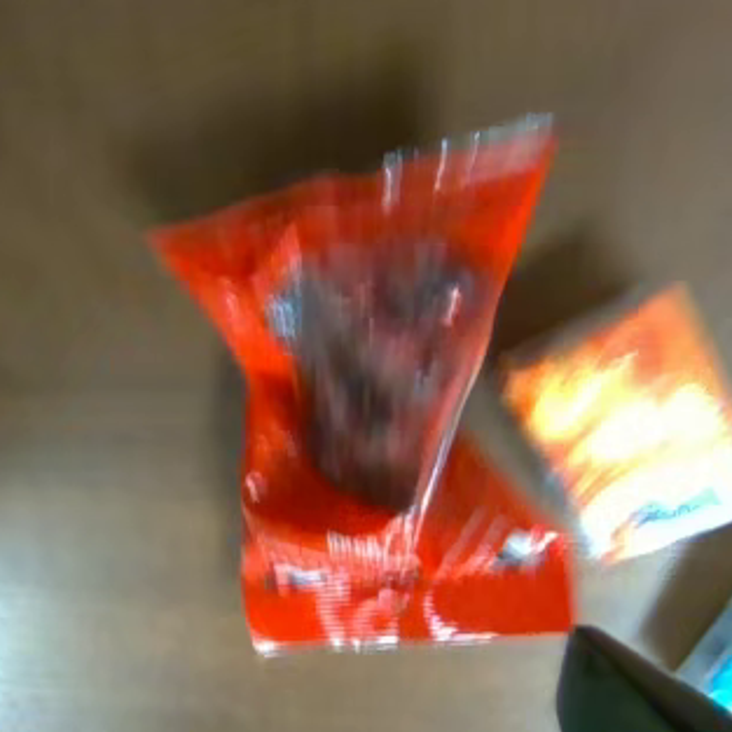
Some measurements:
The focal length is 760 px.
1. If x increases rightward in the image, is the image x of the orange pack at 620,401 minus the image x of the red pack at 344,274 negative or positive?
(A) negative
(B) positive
B
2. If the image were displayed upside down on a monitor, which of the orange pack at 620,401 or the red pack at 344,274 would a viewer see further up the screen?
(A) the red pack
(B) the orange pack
B
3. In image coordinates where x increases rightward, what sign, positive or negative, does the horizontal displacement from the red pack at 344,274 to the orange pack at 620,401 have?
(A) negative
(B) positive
B
